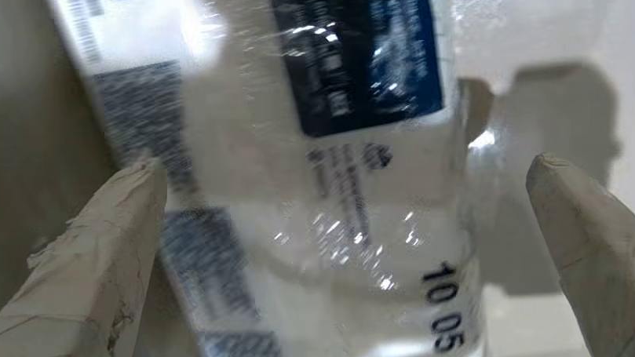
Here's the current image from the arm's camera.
Give the depth of the spot at (207, 151) relative to the camera. Round it.
Answer:
5 in
i need the depth for the spot at (369, 125)
Round it.
Answer:
5 in
So how far away from us is the spot at (265, 139) in this picture? Round it.
Answer:
5 in
What's the camera depth reading for the spot at (503, 333)? Round it.
Answer:
8 in
How far into the scene is the spot at (232, 129), counting from the camera? Round it.
Answer:
5 in
